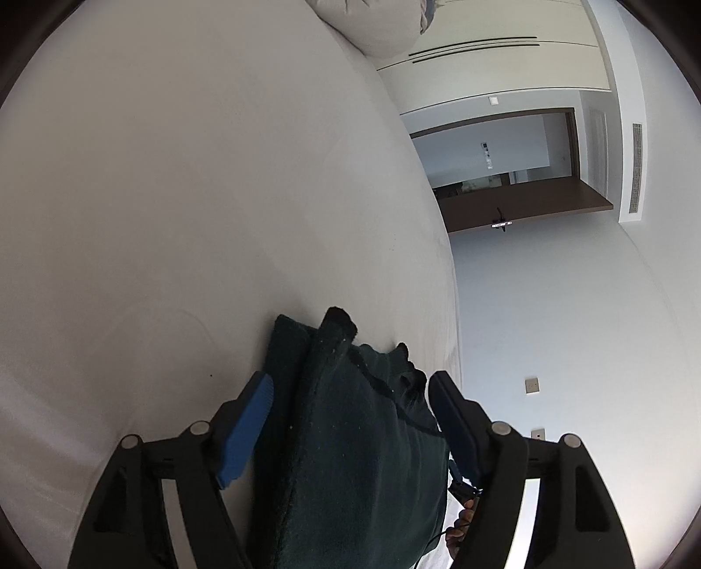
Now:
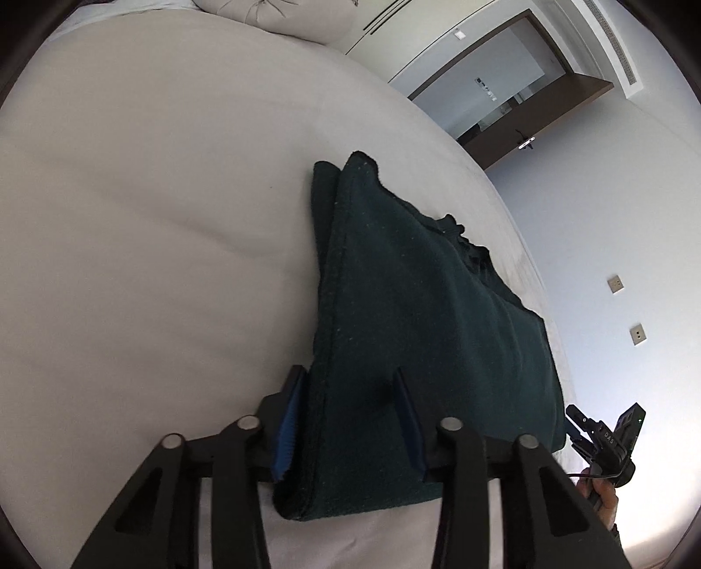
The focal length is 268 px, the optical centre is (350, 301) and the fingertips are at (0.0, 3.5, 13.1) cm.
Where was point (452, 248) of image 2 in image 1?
[392, 405]
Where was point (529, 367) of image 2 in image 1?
[421, 505]
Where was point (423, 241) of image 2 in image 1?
[370, 427]
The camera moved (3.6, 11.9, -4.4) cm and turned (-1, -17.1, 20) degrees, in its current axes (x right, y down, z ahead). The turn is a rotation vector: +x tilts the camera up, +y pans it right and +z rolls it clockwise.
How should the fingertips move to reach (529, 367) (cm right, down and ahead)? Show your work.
Same point in image 1: (421, 505)
Lens distortion: too large to triangulate
Depth by eye ≈ 26.7 cm
Right of the camera ≈ 21.8 cm
Down from the camera ≈ 8.0 cm
Offset = (right, down, depth) - fingertips = (21.8, 8.0, 26.7) - (0.0, 3.5, 13.1) = (21.8, 4.5, 13.6) cm
Between the fingers? no
